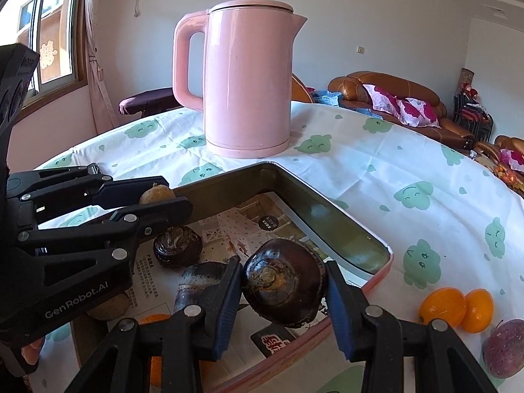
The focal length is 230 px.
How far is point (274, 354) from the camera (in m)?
0.09
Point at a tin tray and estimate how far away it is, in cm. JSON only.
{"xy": [304, 189], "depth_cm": 19.8}
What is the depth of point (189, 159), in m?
0.31
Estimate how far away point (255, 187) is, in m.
0.23
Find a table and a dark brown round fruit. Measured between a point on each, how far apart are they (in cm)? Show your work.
Table: pixel (408, 159), depth ≈ 30.0 cm
Dark brown round fruit: pixel (284, 284), depth ≈ 10.0 cm
Gap in the image plane ≈ 21.8 cm
Depth gap = 30.0 − 10.0 = 20.0 cm
Straight-line distance = √(gap in the image plane² + depth gap²) = √(21.8² + 20.0²) = 29.6 cm
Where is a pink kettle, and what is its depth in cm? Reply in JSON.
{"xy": [247, 81], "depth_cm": 26.7}
